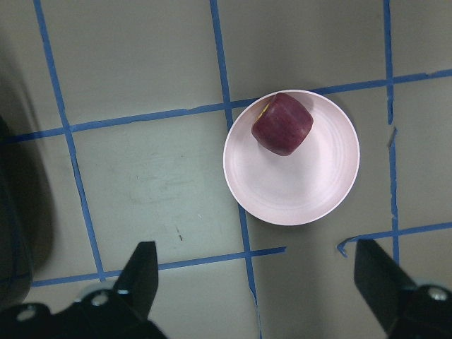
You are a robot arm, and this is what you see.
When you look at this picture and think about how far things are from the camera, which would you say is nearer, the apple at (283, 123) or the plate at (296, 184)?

the apple

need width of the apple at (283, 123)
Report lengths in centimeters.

approx. 6.4 cm

